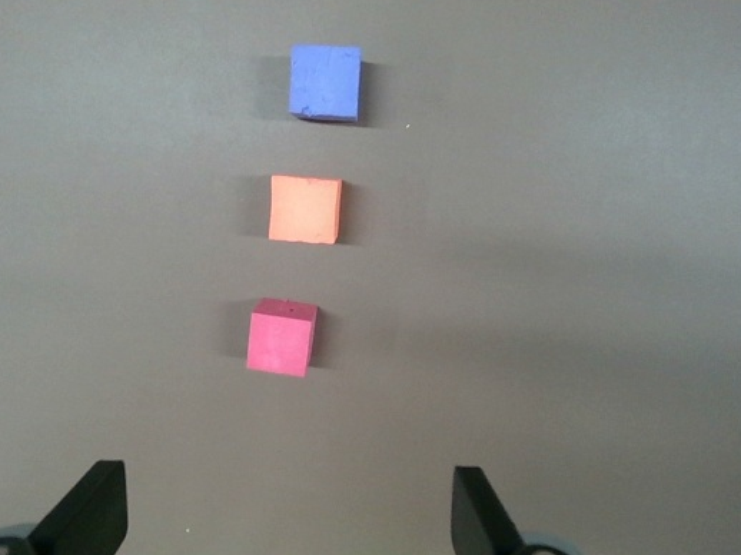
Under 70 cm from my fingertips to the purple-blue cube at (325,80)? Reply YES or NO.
YES
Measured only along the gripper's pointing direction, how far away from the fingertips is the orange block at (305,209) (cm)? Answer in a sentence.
Along where the gripper points, the separation between its tips and the orange block at (305,209) is 36.1 cm.
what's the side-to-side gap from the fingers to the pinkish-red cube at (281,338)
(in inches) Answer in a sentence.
The left/right gap between the gripper fingers and the pinkish-red cube at (281,338) measures 1.3 in left.
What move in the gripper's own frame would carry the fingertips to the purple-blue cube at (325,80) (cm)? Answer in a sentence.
The hand-frame displacement from the fingertips to the purple-blue cube at (325,80) is 1.0 cm right, 21.6 cm up and 34.5 cm forward.
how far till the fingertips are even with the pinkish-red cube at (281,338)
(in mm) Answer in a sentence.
The along-axis distance from the fingertips to the pinkish-red cube at (281,338) works out to 381 mm.
